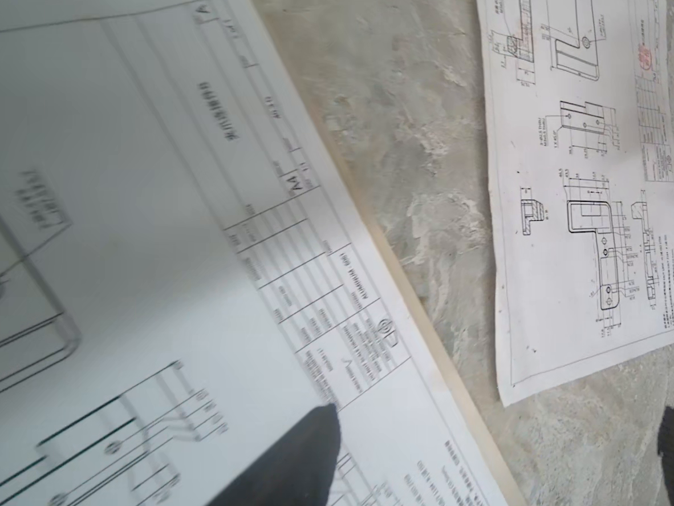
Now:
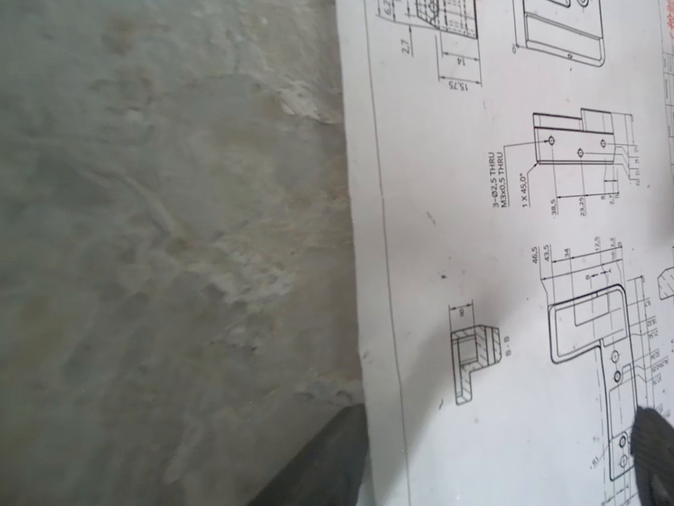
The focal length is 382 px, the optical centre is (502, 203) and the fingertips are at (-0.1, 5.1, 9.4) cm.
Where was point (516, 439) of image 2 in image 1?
[551, 262]
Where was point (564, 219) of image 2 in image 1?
[575, 158]
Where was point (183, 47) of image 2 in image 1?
[413, 49]
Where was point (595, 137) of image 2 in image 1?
[593, 118]
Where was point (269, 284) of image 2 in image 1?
[439, 149]
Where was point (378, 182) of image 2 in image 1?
[487, 119]
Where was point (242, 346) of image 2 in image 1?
[430, 171]
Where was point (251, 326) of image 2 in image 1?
[434, 164]
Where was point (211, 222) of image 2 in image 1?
[421, 119]
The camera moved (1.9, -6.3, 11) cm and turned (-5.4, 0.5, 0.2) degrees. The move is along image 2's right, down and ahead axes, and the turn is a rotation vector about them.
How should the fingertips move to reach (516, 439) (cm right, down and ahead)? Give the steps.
In image 1: (551, 262)
Lens distortion: small
Without the rotation = (551, 262) rotated by (5.4, -0.5, -0.2) degrees = (547, 225)
Shift in y = 225 - 439 = -214 px
Pixels from centre = 225 - 203 = 22 px
Depth = (focal length * move down - pixels from centre * move ahead) / shift = (382 * (-6.3) - 22 * 11) / (-214) = (-2406.6 - 242) / (-214) = -2648.6 / (-214) = 12.4 cm
Right of the camera: about 0.5 cm
Down from the camera: about 7.1 cm
From the fingertips = (right, down, depth) - fingertips = (0.5, 7.1, 12.4) - (-0.1, 5.1, 9.4) = (0.6, 2.0, 3.0) cm
Would closing now pinch that exact spot? no
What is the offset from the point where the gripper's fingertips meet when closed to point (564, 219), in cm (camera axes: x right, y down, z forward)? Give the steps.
In image 1: (575, 158)
Lens distortion: small
Without the rotation = (575, 158) rotated by (5.4, -0.5, -0.2) degrees = (572, 121)
Shift in y = 121 - 219 = -98 px
Pixels from centre = 121 - 203 = -82 px
Depth = (focal length * move down - pixels from centre * move ahead) / shift = (382 * (-6.3) - (-82) * 11) / (-98) = (-2406.6 - (-902)) / (-98) = -1504.6 / (-98) = 15.4 cm
Right of the camera = (x - centre x) * depth / focal length = (564 - 502) * 15.4 / 382 = 2.5 cm
Down from the camera = (y - centre y) * depth / focal length = (219 - 203) * 15.4 / 382 = 0.6 cm
From the fingertips = (right, down, depth) - fingertips = (2.5, 0.6, 15.4) - (-0.1, 5.1, 9.4) = (2.6, -4.5, 6.0) cm
Would closing now pinch that exact spot? no
